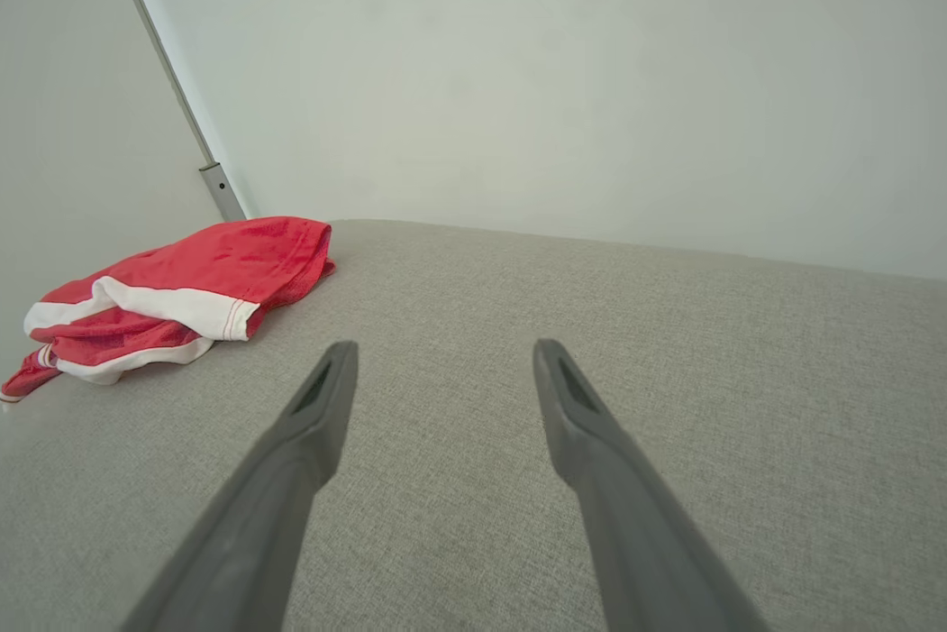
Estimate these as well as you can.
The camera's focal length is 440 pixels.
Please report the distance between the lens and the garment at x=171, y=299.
approximately 33 centimeters
